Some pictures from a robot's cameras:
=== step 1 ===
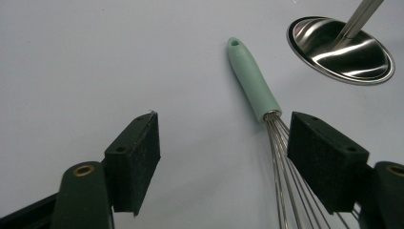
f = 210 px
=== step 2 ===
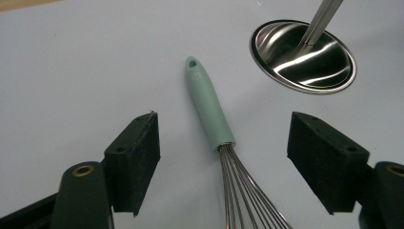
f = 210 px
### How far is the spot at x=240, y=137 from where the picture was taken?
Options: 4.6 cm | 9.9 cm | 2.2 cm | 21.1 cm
21.1 cm

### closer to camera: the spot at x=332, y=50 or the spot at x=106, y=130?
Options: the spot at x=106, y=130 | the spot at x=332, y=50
the spot at x=106, y=130

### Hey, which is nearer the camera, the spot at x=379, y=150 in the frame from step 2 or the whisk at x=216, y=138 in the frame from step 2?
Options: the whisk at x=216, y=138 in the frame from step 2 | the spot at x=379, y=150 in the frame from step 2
the whisk at x=216, y=138 in the frame from step 2

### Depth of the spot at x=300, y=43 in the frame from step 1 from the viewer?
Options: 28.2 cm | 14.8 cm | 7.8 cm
28.2 cm

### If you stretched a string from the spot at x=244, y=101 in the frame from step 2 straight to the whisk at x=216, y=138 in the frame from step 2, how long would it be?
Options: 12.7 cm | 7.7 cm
7.7 cm

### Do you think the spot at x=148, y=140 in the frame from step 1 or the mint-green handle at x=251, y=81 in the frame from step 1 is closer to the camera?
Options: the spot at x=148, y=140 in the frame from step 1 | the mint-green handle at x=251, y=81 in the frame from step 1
the spot at x=148, y=140 in the frame from step 1

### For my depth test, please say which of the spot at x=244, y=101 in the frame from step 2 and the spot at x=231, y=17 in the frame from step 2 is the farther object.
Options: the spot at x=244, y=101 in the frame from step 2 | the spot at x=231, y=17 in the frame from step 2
the spot at x=231, y=17 in the frame from step 2

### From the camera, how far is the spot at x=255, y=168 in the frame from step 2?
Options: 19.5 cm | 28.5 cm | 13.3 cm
19.5 cm

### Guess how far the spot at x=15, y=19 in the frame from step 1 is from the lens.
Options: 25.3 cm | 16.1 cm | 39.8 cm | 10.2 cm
25.3 cm

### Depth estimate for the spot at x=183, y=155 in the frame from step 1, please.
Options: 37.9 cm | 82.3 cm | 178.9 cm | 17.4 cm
17.4 cm

